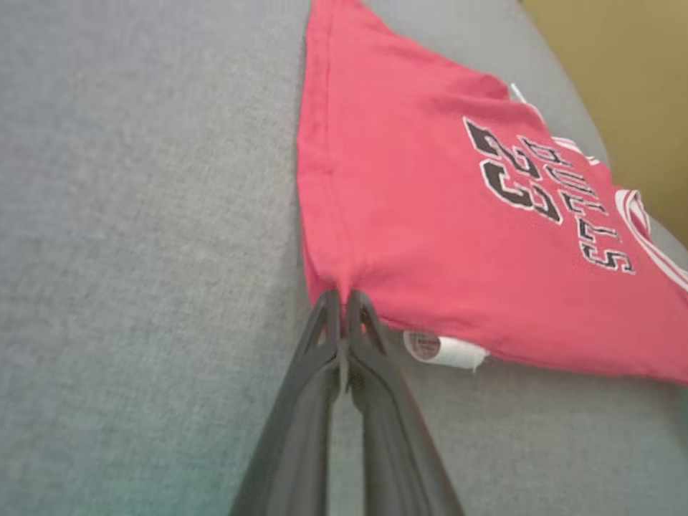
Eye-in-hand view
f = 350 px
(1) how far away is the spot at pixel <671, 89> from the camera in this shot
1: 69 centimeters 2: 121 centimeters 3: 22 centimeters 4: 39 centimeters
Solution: 1
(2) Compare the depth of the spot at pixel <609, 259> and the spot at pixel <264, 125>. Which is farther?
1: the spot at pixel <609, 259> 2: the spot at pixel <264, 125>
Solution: 1
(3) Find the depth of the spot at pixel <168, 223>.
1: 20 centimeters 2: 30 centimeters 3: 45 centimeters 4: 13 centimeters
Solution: 4
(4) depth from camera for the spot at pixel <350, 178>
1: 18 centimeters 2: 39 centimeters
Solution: 1
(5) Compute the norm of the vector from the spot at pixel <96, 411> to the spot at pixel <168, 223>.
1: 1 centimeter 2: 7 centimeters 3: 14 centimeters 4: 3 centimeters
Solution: 2
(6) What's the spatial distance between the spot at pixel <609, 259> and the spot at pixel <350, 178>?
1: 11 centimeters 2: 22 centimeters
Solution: 2
